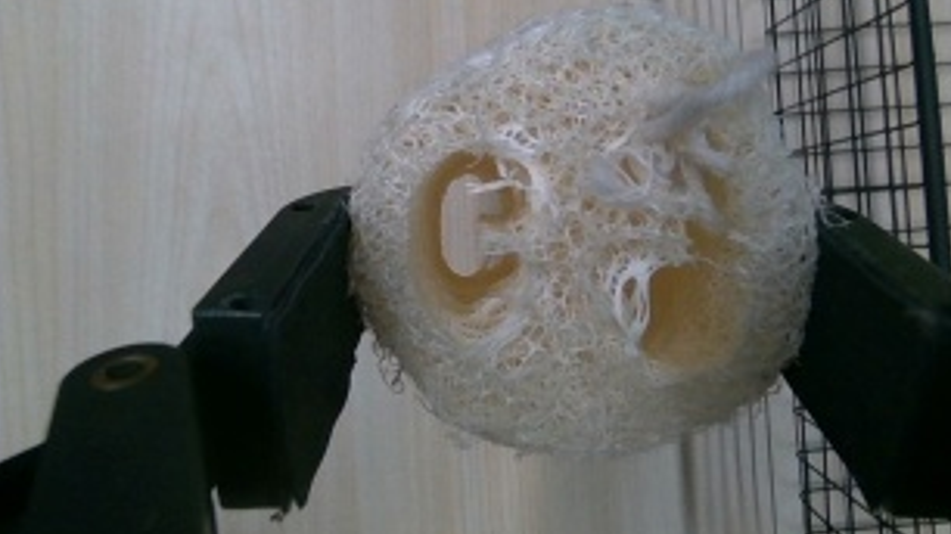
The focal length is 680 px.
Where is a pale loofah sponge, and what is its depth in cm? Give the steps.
Position in the image: (585, 200)
Endpoints: (365, 308), (796, 168)
Size in the image = √((796 − 365)² + (308 − 168)²) = 453 px
True size ≈ 5.4 cm
Depth = focal length × true size / size in the image = 680 × 5.4 / 453 = 8.1 cm
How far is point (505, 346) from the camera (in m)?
0.077
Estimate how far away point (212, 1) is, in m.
0.211
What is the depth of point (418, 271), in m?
0.079
